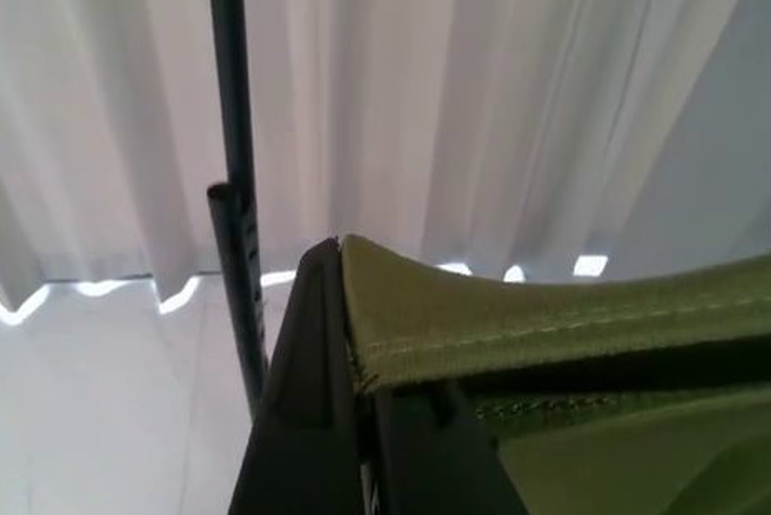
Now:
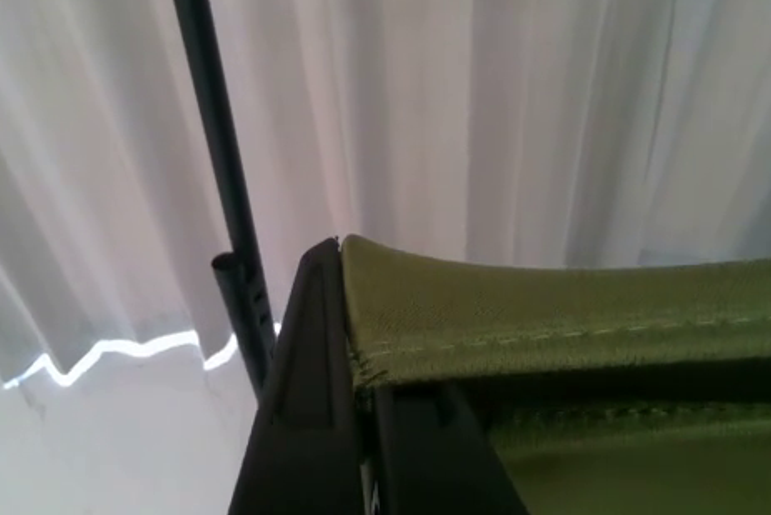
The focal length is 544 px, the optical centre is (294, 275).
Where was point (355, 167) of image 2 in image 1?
[326, 118]
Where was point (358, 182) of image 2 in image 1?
[328, 133]
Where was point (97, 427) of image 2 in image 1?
[43, 371]
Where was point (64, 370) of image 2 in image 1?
[12, 308]
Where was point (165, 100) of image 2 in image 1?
[132, 29]
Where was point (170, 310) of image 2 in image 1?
[129, 251]
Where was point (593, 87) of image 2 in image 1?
[564, 56]
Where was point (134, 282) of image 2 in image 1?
[86, 223]
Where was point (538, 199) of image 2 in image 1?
[500, 164]
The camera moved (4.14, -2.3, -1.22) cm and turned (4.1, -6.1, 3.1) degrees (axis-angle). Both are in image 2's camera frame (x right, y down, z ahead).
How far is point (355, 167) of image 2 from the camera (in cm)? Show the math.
In image 1: (326, 118)
Lens distortion: small
Corrected for the turn = (326, 118) rotated by (-4.1, 6.1, -3.1) degrees = (376, 155)
Shift in x = 376 - 355 = 21 px
Pixels from centre = 376 - 294 = 82 px
Depth = (focal length * move right - pixels from centre * move ahead) / shift = (544 * 4.14 - 82 * (-1.22)) / 21 = (2252.16 - (-100.04)) / 21 = 2352.2 / 21 = 112.0 cm
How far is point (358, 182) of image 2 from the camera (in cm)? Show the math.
In image 1: (328, 133)
Lens distortion: small
Corrected for the turn = (328, 133) rotated by (-4.1, 6.1, -3.1) degrees = (379, 169)
Shift in x = 379 - 358 = 21 px
Pixels from centre = 379 - 294 = 85 px
Depth = (focal length * move right - pixels from centre * move ahead) / shift = (544 * 4.14 - 85 * (-1.22)) / 21 = (2252.16 - (-103.7)) / 21 = 2355.86 / 21 = 112.2 cm
